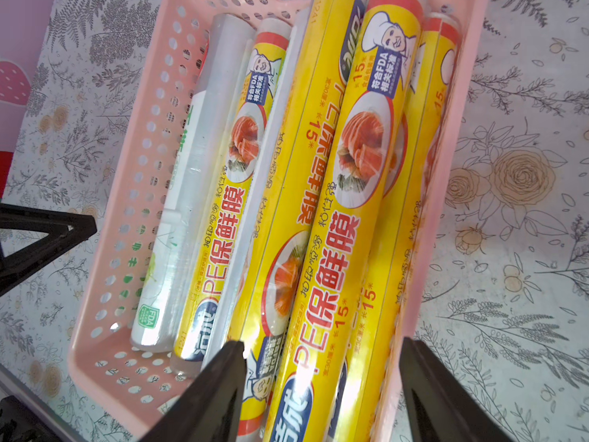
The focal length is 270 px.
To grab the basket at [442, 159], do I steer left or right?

right

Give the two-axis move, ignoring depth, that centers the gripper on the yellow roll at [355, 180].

right by 0.8 inches, up by 1.1 inches

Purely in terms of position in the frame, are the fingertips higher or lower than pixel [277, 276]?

lower

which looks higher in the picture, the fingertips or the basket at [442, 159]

the basket at [442, 159]

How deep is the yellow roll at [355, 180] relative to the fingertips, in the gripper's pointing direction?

3.7 inches

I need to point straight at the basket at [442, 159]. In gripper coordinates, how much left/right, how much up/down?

right by 2.5 inches, up by 1.8 inches

